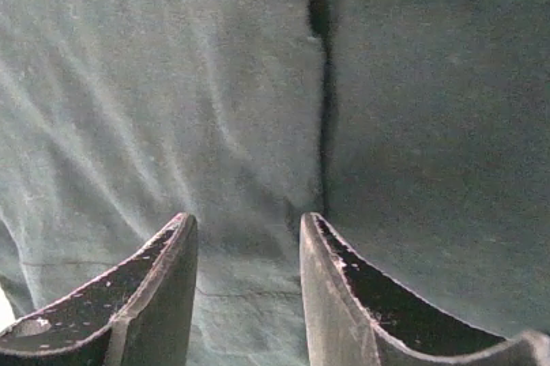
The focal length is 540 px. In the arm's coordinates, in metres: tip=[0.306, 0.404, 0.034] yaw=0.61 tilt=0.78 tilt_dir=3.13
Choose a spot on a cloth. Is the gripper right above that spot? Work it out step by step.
Cloth: at (414, 30)
Going straight down, the gripper lands at: (261, 213)
Error right in the image ≈ 0.036 m
Error up in the image ≈ 0.057 m
Image right, in the arm's axes = (cos(yaw), sin(yaw)) = (cos(0.61), sin(0.61)) = (0.820, 0.573)
Image up, in the arm's axes = (-sin(yaw), cos(yaw)) = (-0.573, 0.820)
Move = error right * image right + error up * image up = 0.036 * (0.820, 0.573) + 0.057 * (-0.573, 0.820) = (-0.003, 0.067) m
Target = tip + move = (0.306, 0.404) + (-0.003, 0.067) = (0.303, 0.471) m
Distance to move = sqrt((-0.003)^2 + 0.067^2) = 0.067 m
Lined up (within 0.02 m)? 0.067 >= 0.02, so no
